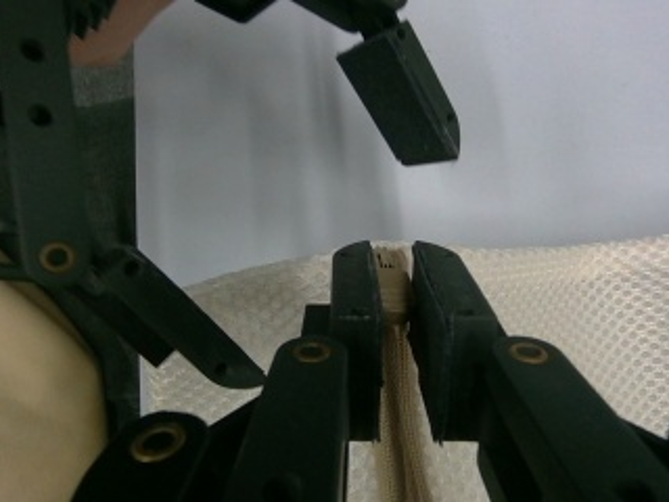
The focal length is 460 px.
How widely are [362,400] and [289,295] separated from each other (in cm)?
7.6

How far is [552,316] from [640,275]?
3.3 centimetres

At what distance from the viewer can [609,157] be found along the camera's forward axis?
178 millimetres

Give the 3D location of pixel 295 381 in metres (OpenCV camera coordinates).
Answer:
(-0.005, 0.018, 0.063)

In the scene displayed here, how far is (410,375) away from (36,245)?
3.05 inches

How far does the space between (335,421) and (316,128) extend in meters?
0.15

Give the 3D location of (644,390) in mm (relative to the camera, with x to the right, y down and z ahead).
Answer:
(110, 49, 156)

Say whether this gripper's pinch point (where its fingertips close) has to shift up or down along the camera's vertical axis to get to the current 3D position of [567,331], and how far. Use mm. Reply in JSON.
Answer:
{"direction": "down", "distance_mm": 23}

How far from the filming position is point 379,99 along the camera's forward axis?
0.13 m

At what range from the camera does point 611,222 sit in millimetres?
174

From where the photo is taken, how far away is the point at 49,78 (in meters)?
0.08

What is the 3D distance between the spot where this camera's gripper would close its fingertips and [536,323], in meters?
0.08

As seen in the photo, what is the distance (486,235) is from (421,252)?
8.8 centimetres

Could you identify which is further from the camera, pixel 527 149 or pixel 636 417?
pixel 527 149

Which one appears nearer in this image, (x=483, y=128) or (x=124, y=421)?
(x=483, y=128)

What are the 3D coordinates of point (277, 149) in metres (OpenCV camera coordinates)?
(-0.023, -0.041, 0.185)

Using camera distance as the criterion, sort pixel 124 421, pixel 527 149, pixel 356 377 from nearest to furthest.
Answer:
1. pixel 356 377
2. pixel 527 149
3. pixel 124 421

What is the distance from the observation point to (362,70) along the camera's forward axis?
0.13m

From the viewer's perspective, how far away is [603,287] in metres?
0.16

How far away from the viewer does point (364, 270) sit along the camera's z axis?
3.54 inches

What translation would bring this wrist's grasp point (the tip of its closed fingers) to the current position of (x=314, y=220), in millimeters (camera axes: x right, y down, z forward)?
(-21, -18, 67)

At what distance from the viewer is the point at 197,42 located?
19.4 centimetres

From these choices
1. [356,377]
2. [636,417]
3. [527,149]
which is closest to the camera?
[356,377]

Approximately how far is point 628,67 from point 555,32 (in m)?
0.03

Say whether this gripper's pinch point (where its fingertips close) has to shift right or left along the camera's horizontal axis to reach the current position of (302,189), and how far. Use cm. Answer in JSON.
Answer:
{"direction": "left", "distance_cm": 2.6}

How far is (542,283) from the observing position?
0.542 feet
